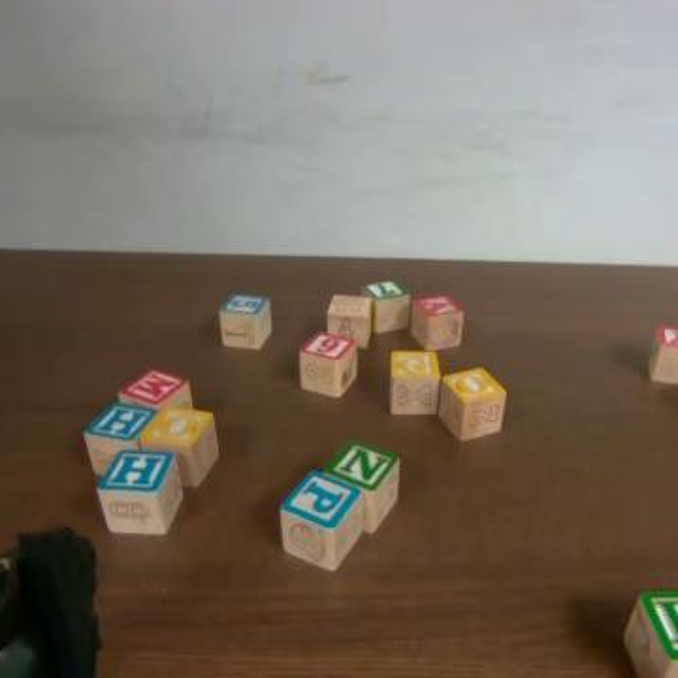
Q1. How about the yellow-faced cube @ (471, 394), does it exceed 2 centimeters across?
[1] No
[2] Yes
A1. 2

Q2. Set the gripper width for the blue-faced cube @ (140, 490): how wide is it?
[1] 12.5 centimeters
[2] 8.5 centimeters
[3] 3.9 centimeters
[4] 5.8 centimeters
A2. 3

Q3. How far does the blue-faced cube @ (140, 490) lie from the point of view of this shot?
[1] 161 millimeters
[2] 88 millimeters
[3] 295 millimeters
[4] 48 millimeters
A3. 3

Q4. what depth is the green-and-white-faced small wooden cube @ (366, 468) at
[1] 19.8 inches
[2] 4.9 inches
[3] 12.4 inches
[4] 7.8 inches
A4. 3

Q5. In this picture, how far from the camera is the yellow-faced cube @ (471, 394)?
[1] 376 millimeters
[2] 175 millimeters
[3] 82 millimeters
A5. 1

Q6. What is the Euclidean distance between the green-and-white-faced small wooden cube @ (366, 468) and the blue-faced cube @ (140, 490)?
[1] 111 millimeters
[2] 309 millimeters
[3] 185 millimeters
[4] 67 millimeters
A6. 1

